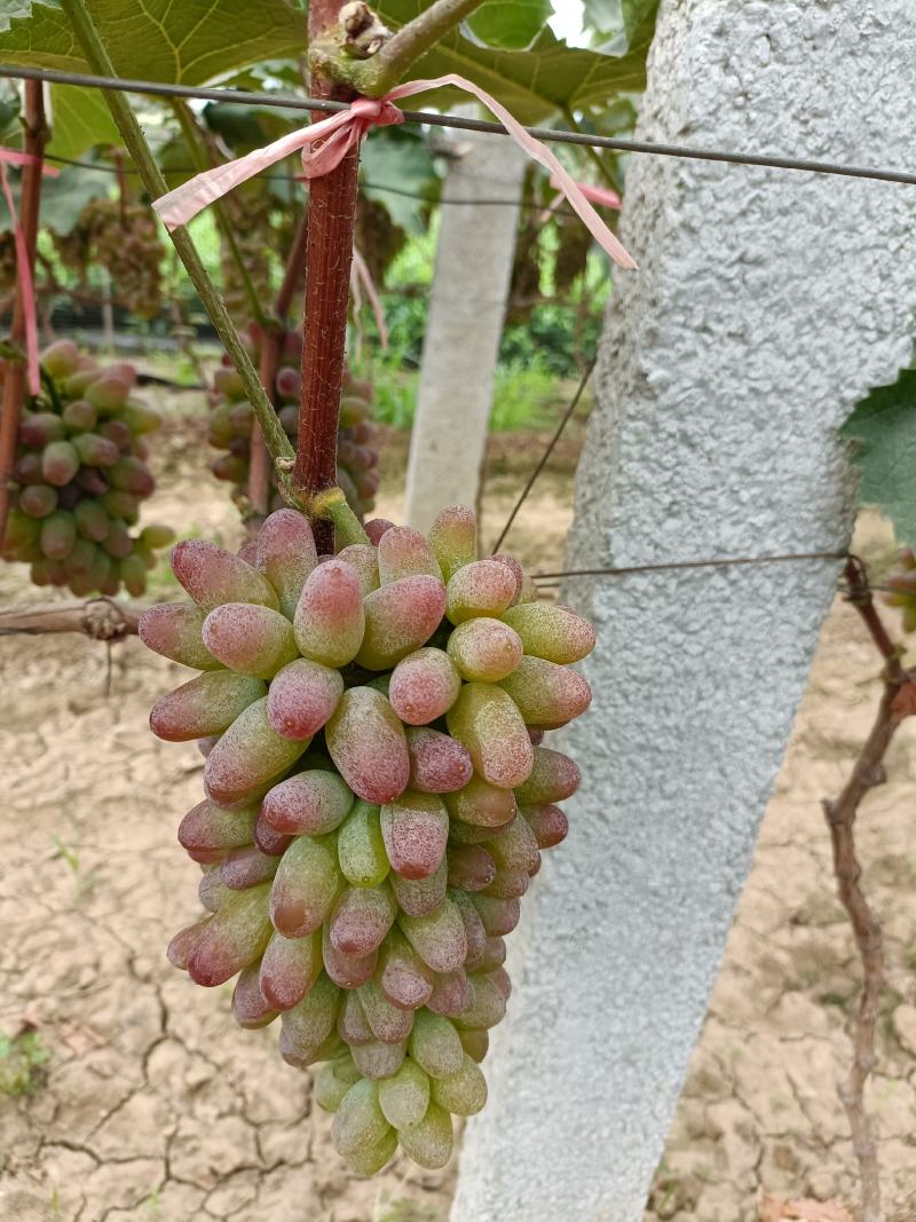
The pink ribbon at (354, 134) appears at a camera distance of 0.364 m.
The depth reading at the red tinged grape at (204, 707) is 0.398 m.
